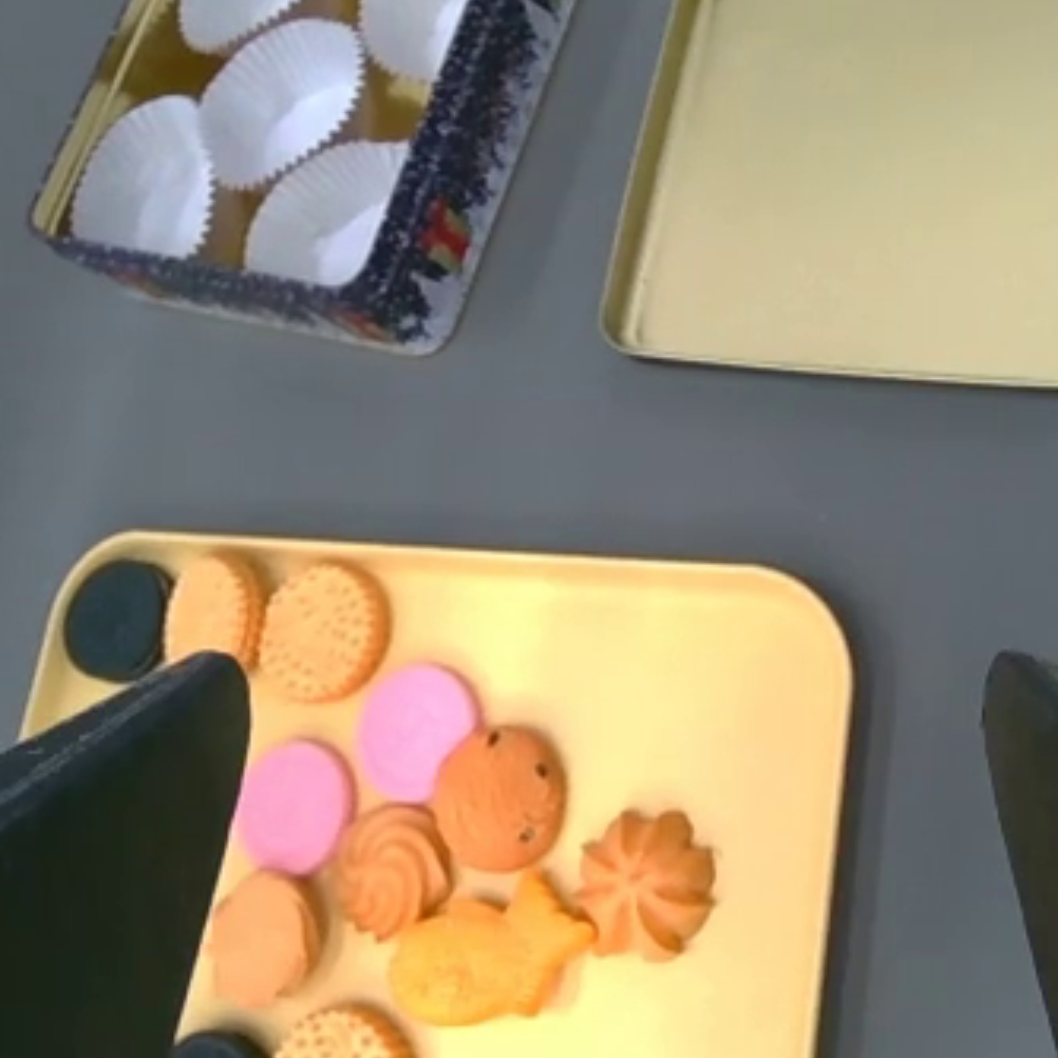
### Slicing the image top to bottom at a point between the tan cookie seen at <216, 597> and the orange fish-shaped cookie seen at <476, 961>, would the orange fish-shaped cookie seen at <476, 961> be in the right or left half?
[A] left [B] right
[B]

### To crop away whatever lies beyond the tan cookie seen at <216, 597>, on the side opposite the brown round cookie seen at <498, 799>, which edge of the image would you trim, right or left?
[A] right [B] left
[B]

